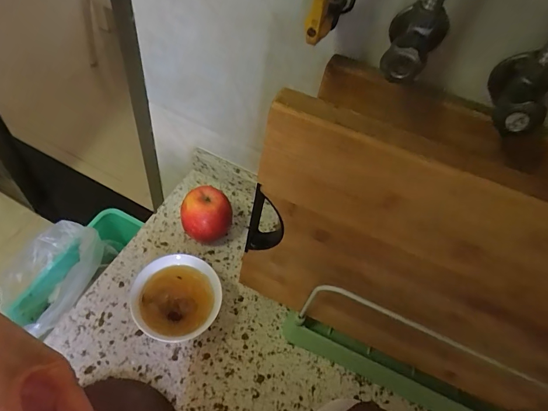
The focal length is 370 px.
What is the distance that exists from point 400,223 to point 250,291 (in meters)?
0.292

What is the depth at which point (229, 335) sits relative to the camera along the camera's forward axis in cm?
48.9

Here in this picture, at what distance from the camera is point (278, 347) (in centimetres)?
49.1

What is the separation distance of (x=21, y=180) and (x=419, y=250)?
1341 mm

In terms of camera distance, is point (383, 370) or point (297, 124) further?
point (383, 370)

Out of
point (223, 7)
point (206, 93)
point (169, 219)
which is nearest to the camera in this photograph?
point (223, 7)

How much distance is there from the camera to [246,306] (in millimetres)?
515

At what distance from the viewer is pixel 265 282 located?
1.473ft

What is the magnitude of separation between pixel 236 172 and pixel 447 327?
0.367 m

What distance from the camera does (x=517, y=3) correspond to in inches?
13.17

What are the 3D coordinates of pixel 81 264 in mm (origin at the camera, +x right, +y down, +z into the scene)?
(-256, 79, 468)

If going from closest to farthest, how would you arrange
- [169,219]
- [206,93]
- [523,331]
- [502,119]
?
[502,119], [523,331], [206,93], [169,219]

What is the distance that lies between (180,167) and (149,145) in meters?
0.070

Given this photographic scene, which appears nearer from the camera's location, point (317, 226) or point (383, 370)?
point (317, 226)

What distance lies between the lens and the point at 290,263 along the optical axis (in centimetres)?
39.2

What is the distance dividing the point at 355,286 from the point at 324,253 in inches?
2.13

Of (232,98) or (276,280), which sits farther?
(232,98)

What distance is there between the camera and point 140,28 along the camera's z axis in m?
0.476

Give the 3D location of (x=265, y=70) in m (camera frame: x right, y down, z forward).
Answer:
(-0.011, -0.161, 0.439)

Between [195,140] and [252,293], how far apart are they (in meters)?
0.266

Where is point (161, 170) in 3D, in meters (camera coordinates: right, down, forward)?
(-0.223, -0.069, 0.712)

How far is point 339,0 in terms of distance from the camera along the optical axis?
31.0 cm

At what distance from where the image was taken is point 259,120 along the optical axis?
51.4 centimetres
